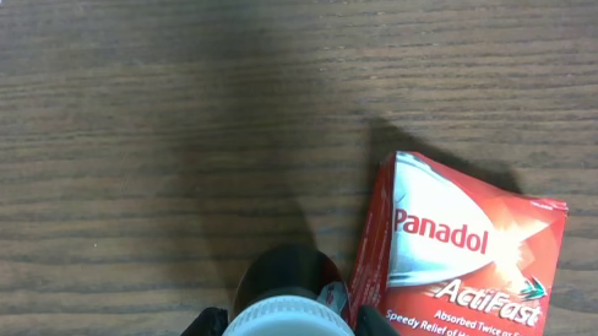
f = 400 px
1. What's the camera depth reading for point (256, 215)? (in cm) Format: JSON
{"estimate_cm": 17.8}
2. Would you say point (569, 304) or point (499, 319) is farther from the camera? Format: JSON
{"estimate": "point (569, 304)"}
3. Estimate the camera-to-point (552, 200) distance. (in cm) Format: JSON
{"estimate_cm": 15.8}
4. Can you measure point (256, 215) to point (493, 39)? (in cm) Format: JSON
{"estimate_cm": 14.5}
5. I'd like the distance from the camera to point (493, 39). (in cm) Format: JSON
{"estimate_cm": 20.3}
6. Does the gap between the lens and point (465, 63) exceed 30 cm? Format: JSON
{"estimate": false}
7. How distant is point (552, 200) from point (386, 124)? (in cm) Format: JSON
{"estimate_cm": 7.4}
